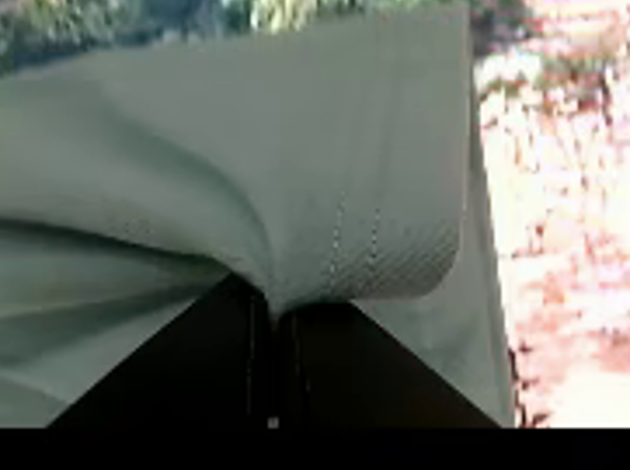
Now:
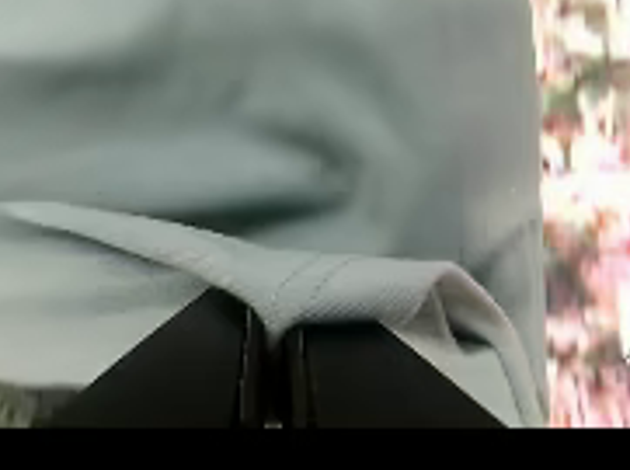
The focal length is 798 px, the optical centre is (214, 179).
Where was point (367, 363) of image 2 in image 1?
on the gripper
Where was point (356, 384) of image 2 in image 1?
on the gripper
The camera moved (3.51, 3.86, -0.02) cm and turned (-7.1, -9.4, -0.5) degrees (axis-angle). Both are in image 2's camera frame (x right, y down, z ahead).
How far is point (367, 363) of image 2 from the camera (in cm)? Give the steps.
Match in image 1: it moves with the camera, so can't triangulate
Estimated depth ≈ 12.0 cm
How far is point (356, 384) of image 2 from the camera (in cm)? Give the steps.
Match in image 1: it moves with the camera, so can't triangulate
Estimated depth ≈ 11.5 cm
